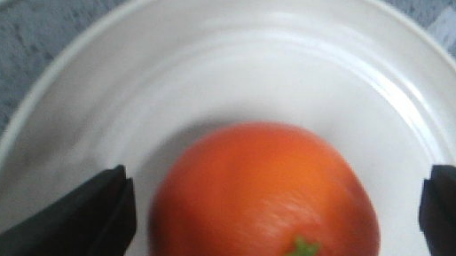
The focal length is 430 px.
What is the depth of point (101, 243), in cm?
8.8
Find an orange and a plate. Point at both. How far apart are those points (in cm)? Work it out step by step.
Orange: pixel (264, 239), depth ≈ 11.1 cm
Plate: pixel (213, 50), depth ≈ 17.5 cm
Difference across the image ≈ 5.9 cm
Depth difference = 17.5 - 11.1 = 6.4 cm
Total distance = sqrt(difference across the image^2 + depth difference^2) = sqrt(5.9^2 + 6.4^2) = 8.7 cm
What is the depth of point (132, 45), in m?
0.154
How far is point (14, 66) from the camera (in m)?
0.157
